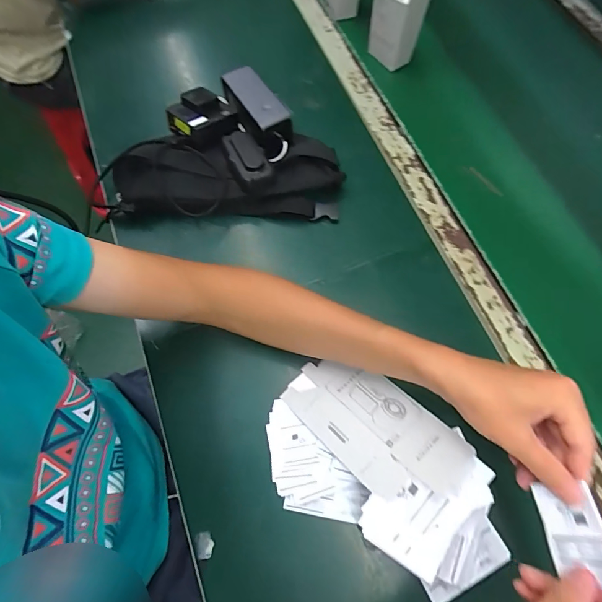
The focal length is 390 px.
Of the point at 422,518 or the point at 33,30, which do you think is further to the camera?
the point at 33,30

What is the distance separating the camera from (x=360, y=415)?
406mm

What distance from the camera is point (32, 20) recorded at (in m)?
0.774

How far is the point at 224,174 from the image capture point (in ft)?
1.729

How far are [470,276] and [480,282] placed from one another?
0.048 ft

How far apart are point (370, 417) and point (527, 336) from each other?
227 mm

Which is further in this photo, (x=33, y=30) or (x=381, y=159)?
(x=33, y=30)

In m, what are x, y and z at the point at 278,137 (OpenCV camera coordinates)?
(-0.030, -0.218, 0.517)

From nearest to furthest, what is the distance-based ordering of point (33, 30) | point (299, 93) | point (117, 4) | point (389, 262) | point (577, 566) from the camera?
1. point (577, 566)
2. point (389, 262)
3. point (299, 93)
4. point (117, 4)
5. point (33, 30)

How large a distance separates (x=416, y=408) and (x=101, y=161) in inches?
21.00

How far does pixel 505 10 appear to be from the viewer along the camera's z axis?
68.1cm

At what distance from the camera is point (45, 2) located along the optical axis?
2.473 ft

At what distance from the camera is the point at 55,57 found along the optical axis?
821mm

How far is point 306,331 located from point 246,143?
0.293m

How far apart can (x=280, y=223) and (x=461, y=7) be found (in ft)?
1.779

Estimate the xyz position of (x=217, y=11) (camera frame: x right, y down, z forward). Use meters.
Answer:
(-0.151, -0.526, 0.702)

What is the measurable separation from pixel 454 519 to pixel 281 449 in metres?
0.180

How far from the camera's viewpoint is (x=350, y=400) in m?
0.419

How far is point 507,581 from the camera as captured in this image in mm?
385

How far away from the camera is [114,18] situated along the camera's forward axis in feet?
2.241

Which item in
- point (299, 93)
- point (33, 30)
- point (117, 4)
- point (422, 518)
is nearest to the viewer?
point (422, 518)

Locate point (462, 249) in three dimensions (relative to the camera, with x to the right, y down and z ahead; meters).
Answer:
(0.214, -0.068, 0.511)
